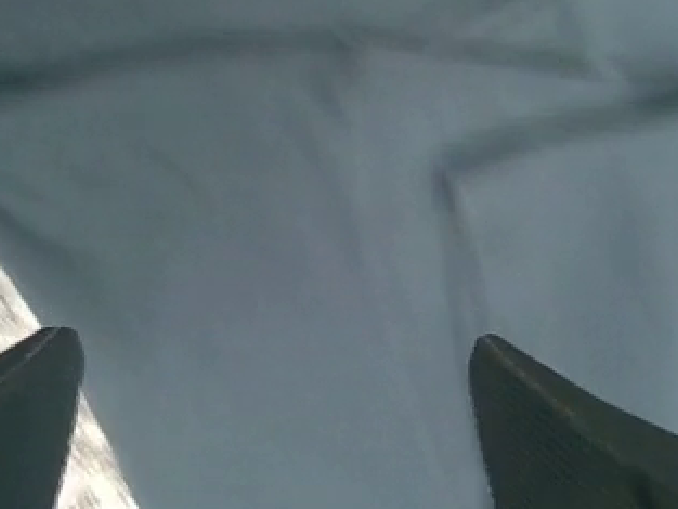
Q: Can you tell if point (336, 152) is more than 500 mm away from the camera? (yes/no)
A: No.
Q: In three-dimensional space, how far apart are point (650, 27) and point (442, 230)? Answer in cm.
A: 7.5
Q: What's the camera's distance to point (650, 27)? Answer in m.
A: 0.226
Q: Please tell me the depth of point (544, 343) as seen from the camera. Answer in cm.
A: 26.2
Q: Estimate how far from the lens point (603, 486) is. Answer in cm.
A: 9.2
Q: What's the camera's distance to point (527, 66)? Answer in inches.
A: 8.8
